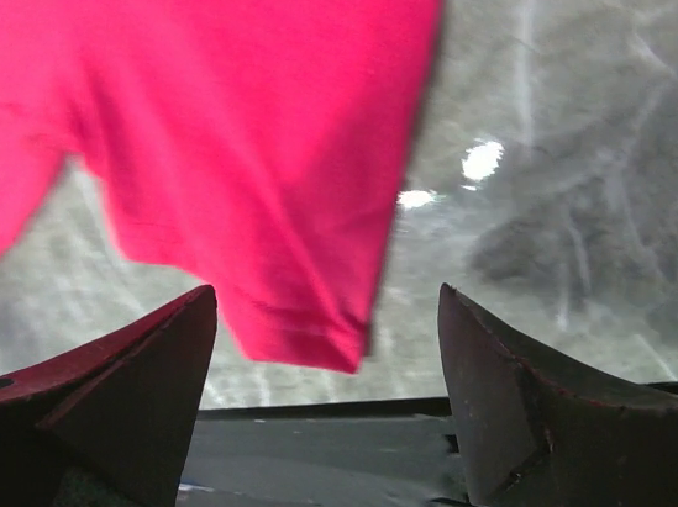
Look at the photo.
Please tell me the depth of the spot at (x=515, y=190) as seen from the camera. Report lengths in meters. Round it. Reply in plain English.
The spot at (x=515, y=190) appears at a camera distance of 0.14 meters.

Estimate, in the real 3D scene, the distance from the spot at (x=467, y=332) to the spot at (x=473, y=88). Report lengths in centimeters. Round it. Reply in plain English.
As the crow flies, the spot at (x=467, y=332) to the spot at (x=473, y=88) is 6 centimeters.

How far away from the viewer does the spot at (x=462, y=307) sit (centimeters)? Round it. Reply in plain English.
The range from the camera to the spot at (x=462, y=307) is 12 centimeters.

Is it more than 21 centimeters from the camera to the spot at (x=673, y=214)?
nope

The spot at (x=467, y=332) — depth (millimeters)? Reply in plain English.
The camera sees the spot at (x=467, y=332) at a depth of 114 millimeters.

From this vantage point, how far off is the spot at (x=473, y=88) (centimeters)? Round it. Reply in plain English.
The spot at (x=473, y=88) has a depth from the camera of 13 centimeters.

